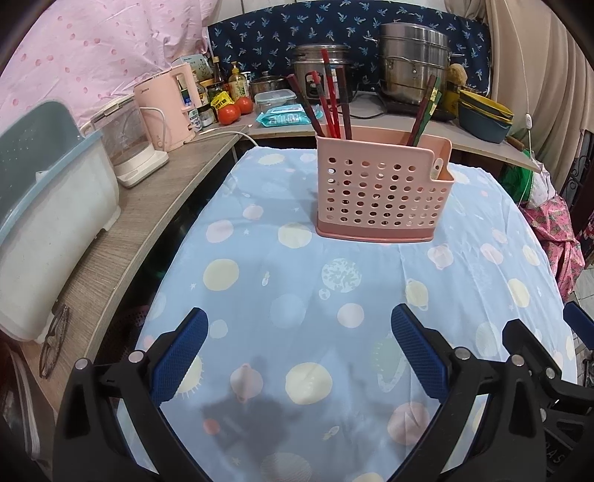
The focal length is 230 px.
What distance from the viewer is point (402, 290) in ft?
0.84

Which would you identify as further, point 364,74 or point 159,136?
point 364,74

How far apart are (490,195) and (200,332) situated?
58.4 centimetres

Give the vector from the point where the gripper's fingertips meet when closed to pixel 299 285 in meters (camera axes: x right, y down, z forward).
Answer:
(0.003, 0.020, 0.146)

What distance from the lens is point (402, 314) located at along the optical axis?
0.320ft

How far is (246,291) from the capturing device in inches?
10.86

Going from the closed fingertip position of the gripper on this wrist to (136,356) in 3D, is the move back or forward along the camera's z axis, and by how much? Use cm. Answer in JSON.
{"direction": "back", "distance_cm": 6.9}

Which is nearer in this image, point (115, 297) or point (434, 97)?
point (434, 97)

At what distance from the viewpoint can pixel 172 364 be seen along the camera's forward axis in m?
0.07

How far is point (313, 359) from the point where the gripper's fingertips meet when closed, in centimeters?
12.4

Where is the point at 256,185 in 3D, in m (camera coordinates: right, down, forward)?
(-0.079, -0.107, 0.428)

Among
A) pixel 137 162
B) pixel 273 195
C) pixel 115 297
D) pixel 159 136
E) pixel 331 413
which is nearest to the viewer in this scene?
pixel 331 413

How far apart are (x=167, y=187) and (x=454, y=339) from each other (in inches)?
21.32

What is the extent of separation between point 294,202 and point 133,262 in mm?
278

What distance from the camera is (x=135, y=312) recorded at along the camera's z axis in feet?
1.56

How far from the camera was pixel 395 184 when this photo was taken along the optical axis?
0.820ft

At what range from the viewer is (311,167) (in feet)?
1.52

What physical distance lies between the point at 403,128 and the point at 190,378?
2.504 feet

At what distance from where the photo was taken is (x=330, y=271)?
28.6cm

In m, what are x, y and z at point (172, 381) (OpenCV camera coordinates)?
(-0.048, 0.055, 0.066)

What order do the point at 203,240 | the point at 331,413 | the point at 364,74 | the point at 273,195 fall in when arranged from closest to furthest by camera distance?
1. the point at 331,413
2. the point at 203,240
3. the point at 273,195
4. the point at 364,74

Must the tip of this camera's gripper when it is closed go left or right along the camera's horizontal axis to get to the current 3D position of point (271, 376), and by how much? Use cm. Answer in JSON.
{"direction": "left", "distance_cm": 2.7}

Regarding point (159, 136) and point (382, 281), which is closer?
point (382, 281)

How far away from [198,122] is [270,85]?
0.40m

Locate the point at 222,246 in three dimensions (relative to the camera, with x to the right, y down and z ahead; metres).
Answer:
(-0.112, 0.009, 0.327)

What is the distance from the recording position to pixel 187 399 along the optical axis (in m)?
0.18

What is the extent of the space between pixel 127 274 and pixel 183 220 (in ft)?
0.76
